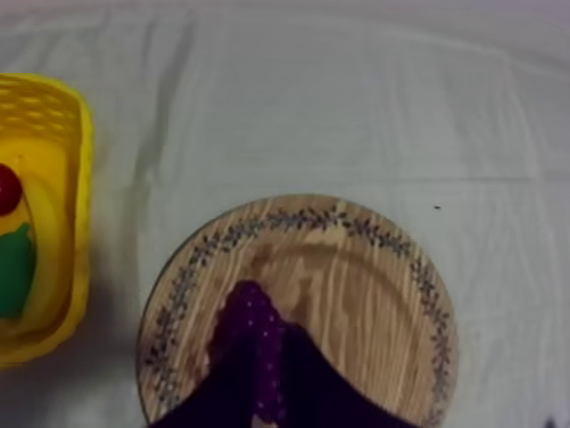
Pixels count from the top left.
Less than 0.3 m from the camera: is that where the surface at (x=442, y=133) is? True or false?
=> False.
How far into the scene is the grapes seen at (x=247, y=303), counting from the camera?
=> 41.5 cm.
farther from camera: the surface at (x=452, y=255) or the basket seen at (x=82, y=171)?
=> The surface at (x=452, y=255).
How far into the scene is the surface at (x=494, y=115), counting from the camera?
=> 56.3 cm.
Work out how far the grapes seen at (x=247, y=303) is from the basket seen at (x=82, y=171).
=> 19.6 cm.
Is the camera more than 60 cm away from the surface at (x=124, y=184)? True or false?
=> False.
